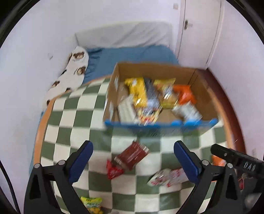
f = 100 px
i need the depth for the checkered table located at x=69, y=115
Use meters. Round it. Approximately 0.35 m
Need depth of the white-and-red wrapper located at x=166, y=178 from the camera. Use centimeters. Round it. Approximately 26 cm
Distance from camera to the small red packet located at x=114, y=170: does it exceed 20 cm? Yes
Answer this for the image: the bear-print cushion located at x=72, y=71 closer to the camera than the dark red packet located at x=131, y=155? No
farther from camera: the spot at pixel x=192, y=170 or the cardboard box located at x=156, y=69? The cardboard box located at x=156, y=69
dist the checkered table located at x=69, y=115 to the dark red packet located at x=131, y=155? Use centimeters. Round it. Approximately 28 cm
